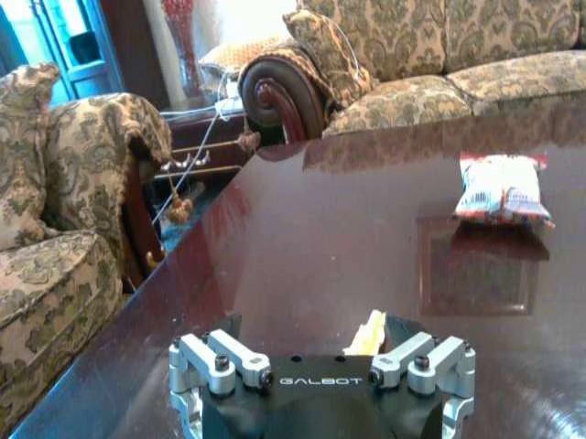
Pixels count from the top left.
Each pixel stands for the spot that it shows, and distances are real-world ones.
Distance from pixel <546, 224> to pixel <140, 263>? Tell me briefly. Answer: Straight line: 37.8 inches.
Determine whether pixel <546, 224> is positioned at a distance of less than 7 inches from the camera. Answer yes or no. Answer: no
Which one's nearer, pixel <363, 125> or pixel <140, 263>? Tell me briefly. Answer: Pixel <140, 263>, it seems.
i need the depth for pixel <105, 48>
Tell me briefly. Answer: Close to 73.5 inches.
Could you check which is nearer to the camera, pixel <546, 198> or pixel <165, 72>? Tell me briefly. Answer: Pixel <546, 198> is nearer the lens.
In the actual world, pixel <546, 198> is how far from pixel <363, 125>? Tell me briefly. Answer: 30.9 inches
